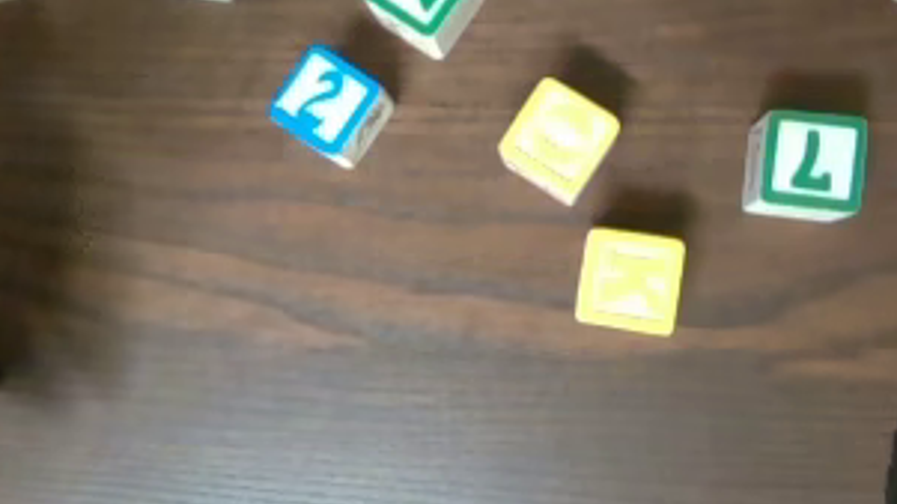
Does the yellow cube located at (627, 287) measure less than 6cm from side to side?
Yep
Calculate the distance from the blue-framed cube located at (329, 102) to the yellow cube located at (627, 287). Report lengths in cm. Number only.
11.5
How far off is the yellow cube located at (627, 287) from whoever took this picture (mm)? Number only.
307
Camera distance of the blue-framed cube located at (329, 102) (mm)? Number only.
329
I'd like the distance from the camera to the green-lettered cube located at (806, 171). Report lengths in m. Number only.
0.300
